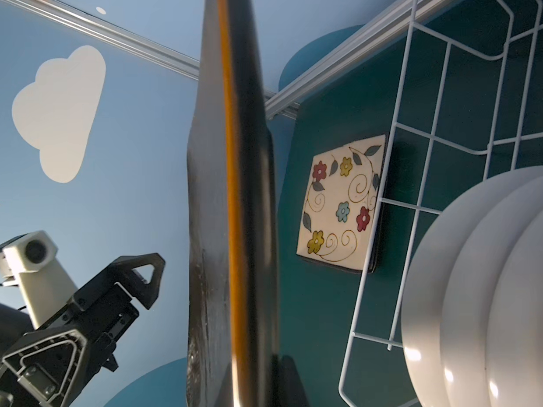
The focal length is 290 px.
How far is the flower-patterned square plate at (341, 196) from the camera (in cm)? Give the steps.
True size ≈ 21.0 cm
Edges: (332, 265), (348, 143)
Size in pixels = sqrt((348 - 332)^2 + (265 - 143)^2) = 123 px
Distance from the camera = focal length * true size / size in pixels = 290 * 21.0 / 123 = 49.5 cm
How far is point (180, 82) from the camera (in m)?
0.789
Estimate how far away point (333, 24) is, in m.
0.531
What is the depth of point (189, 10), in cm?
58.8
